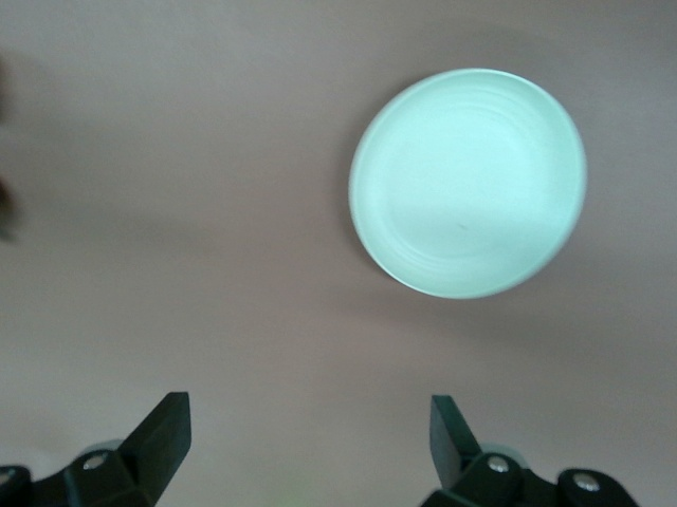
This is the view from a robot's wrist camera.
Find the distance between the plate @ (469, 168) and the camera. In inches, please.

16 in

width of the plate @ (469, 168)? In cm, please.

23 cm

